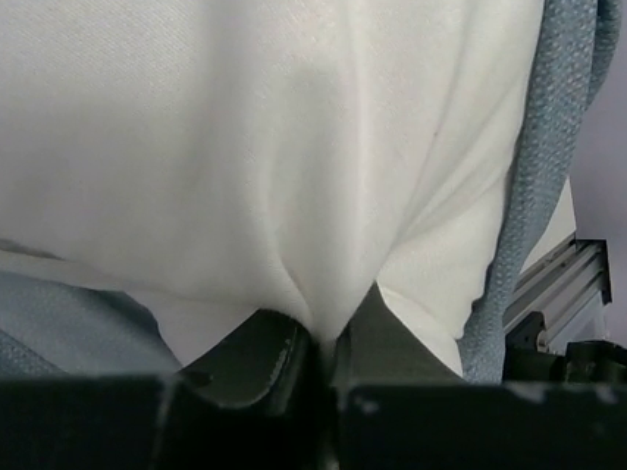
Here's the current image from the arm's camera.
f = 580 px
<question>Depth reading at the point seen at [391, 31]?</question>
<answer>4.5 inches</answer>
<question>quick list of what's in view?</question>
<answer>White fabric, blue-grey textured fabric, dark gripper fingers and a metal rail on the right.</answer>
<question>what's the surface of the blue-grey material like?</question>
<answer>coarse, woven-looking texture</answer>
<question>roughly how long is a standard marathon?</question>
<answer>about 42 km</answer>
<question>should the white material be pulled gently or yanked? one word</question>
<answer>gently</answer>
